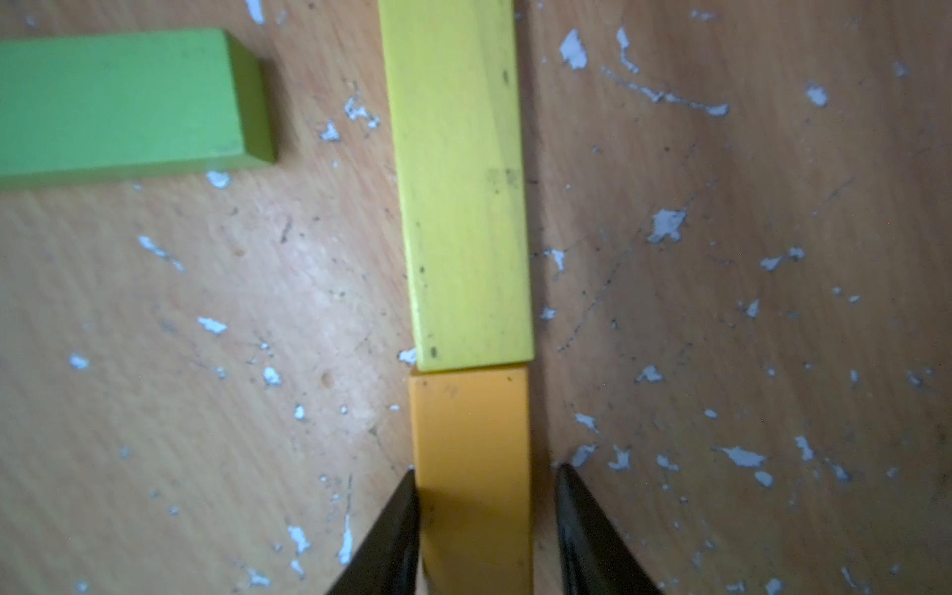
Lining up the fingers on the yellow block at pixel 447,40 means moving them 1 centimeter left and 10 centimeters up.
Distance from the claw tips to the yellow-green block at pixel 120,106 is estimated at 12 centimeters.
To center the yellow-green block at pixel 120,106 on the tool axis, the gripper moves 8 centimeters left and 9 centimeters up.
